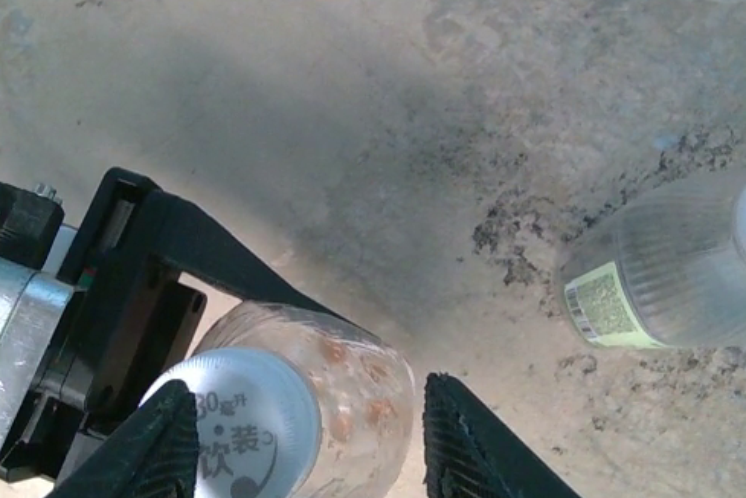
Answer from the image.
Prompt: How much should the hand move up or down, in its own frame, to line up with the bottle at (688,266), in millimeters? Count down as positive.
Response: 30

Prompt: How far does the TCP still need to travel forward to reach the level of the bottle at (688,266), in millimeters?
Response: 88

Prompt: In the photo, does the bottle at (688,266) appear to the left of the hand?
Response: No.

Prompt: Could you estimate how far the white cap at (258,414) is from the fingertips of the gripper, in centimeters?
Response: 1.6

